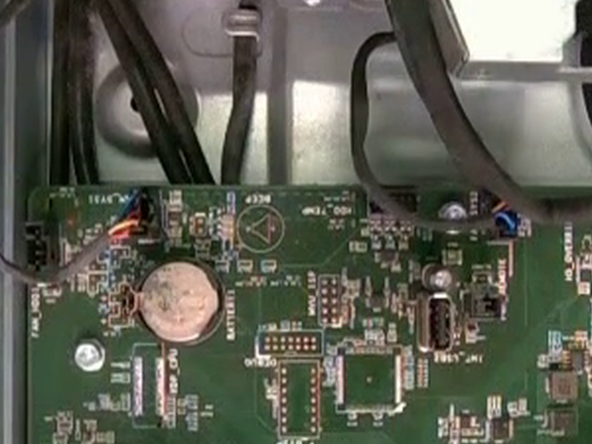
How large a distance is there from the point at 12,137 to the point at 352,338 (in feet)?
0.327

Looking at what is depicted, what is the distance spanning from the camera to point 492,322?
0.663 feet

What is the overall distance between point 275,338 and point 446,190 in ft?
0.195

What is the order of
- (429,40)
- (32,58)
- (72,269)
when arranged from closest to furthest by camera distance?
(429,40)
(72,269)
(32,58)

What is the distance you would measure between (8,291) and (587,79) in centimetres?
14.5

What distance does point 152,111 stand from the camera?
8.56 inches

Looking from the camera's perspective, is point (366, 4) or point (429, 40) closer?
point (429, 40)

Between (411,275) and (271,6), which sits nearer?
(411,275)

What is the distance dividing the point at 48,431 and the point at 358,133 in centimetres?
11.0

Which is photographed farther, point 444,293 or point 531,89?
point 531,89

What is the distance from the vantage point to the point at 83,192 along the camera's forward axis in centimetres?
20.9

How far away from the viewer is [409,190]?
203 mm

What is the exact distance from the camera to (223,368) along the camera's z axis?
203 millimetres

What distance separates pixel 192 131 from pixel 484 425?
11.2 centimetres

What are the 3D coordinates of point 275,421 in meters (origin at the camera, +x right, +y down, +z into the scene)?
(-0.005, 0.052, 0.201)

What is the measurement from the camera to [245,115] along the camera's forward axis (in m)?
0.222

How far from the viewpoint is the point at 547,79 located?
5.31 inches

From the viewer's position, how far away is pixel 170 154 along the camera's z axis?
21.7 centimetres

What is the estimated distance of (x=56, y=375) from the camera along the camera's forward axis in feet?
0.669

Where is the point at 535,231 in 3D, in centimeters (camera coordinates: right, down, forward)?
(6.3, 0.3, 20.4)

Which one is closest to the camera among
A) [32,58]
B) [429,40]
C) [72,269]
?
[429,40]

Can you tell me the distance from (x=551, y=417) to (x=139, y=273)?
0.114m

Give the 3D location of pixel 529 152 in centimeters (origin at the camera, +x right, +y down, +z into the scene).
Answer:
(6.6, -1.9, 21.9)
